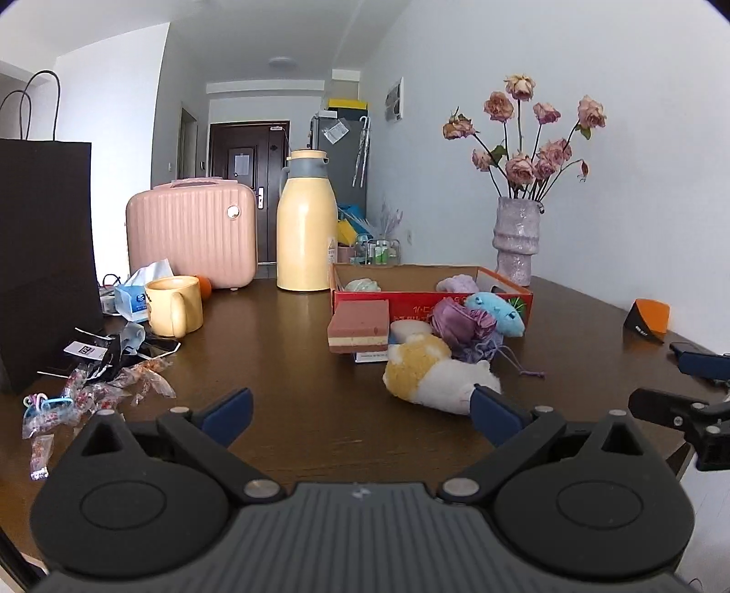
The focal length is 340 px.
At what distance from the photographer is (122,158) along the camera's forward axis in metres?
2.149

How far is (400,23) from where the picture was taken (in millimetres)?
2013

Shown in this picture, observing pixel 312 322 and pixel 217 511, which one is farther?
pixel 312 322

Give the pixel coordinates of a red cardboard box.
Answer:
(429,299)

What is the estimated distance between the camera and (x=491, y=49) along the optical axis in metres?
1.089

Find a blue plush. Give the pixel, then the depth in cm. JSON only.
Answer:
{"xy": [497, 310], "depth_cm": 42.1}

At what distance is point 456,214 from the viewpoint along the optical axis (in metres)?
1.637

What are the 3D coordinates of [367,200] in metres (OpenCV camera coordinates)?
(0.044, -1.025, 3.231)

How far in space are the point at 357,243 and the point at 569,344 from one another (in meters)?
2.229

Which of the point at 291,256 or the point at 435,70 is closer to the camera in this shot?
the point at 291,256

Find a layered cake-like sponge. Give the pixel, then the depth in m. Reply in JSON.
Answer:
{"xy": [361, 326], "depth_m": 0.393}

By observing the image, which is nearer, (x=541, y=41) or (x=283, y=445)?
(x=283, y=445)

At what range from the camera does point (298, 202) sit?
0.690 meters

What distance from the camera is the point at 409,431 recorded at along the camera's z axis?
0.296 m

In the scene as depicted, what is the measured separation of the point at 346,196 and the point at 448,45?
196.8cm

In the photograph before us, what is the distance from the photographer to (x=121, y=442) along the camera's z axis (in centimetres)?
6.5

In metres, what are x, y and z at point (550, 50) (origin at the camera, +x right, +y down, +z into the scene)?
(0.632, -0.863, 0.775)

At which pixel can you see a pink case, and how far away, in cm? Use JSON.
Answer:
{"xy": [191, 233], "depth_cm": 64.9}

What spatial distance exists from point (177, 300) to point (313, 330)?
21.3cm

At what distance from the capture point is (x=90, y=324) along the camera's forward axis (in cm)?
42.8

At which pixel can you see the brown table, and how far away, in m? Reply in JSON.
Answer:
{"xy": [283, 365], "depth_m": 0.411}

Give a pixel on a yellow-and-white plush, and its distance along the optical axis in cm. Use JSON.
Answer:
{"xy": [434, 372], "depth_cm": 31.2}

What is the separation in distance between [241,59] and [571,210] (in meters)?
3.953
